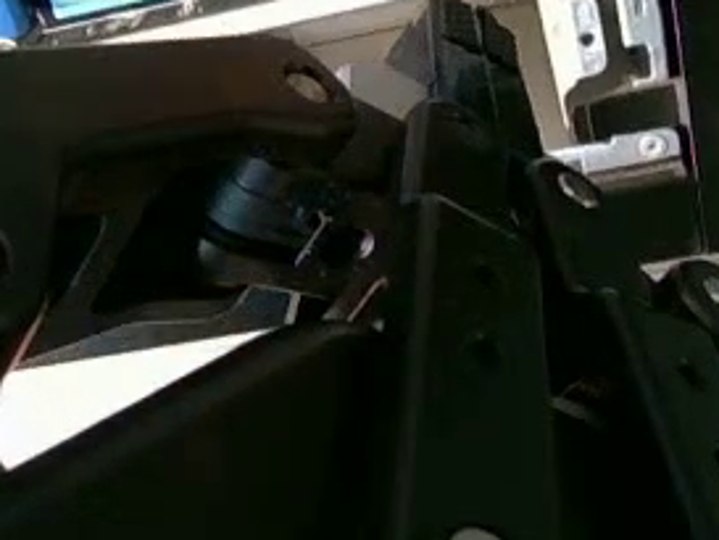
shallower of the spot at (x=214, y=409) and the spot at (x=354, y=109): The spot at (x=214, y=409).
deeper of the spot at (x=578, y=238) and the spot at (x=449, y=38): The spot at (x=449, y=38).
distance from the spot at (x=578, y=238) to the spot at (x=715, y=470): 41 mm.
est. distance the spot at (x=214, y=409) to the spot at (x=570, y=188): 71 mm.
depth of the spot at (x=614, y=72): 205 mm.
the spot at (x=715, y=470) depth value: 89 mm.
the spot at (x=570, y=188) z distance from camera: 134 mm.
